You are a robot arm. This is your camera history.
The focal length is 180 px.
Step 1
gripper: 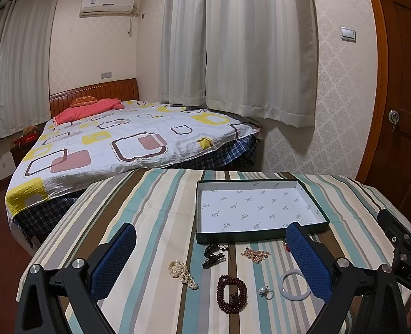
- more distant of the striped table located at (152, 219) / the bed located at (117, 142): The bed.
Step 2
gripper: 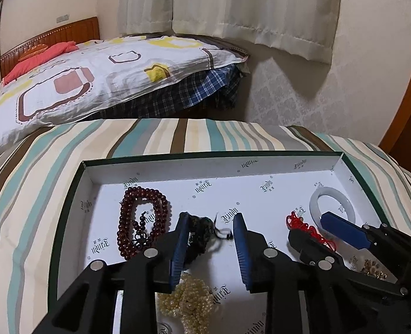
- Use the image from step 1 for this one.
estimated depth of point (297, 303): 219 mm.
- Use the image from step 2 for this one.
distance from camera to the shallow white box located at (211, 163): 183 mm.
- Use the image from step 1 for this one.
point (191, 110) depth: 1527 mm.
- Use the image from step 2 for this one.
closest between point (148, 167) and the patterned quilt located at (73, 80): Point (148, 167).
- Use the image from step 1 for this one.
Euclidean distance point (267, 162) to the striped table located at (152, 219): 1014 mm.
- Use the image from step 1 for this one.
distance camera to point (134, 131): 969 mm.
